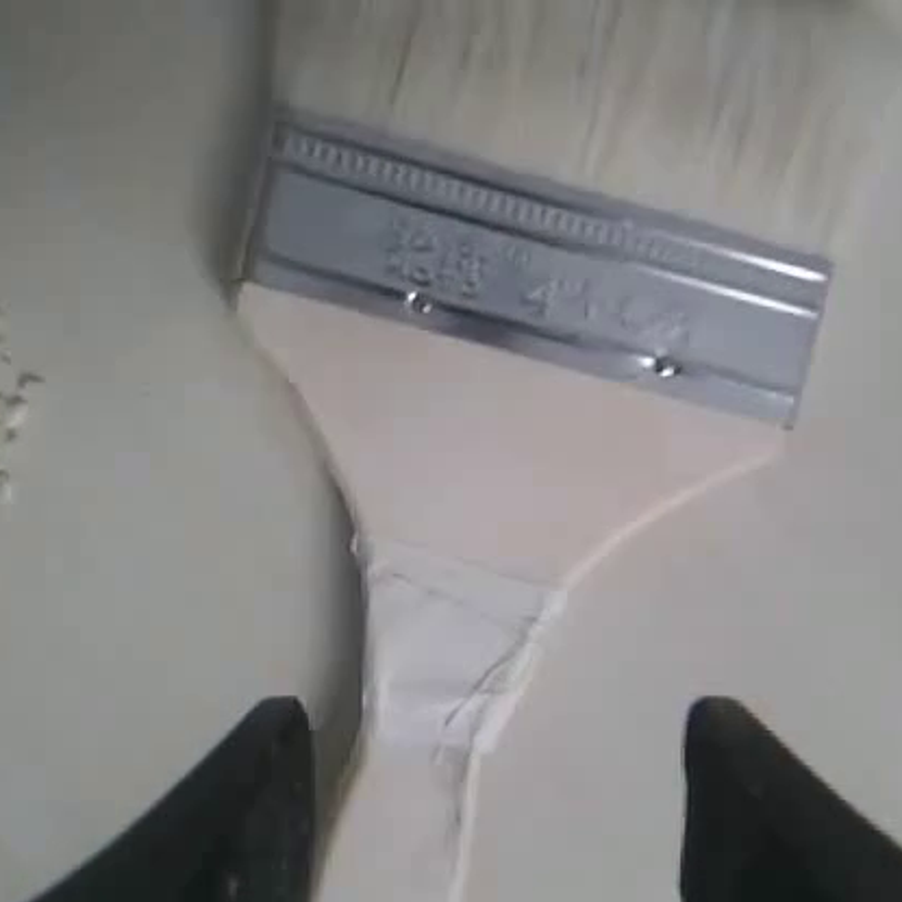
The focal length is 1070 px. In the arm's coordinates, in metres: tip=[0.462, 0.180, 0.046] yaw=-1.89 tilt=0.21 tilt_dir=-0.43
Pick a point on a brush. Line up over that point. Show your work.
Brush: pixel (600, 190)
Where the gripper would land: (485, 617)
Error right in the image ~ 0.019 m
Error up in the image ~ 0.074 m
Image right, in the arm's axes = (cos(yaw), sin(yaw)) = (cos(-1.89), sin(-1.89)) = (-0.314, -0.949)
Image up, in the arm's axes = (-sin(yaw), cos(yaw)) = (0.949, -0.314)
Move = error right * image right + error up * image up = 0.019 * (-0.314, -0.949) + 0.074 * (0.949, -0.314) = (0.064, -0.041) m
New position = tip + move = (0.462, 0.180) + (0.064, -0.041) = (0.526, 0.139) m
Length of the move = sqrt(0.064**2 + (-0.041)**2) = 0.076 m
Lined up before moving (within 0.02 m)? 0.076 >= 0.02, so no
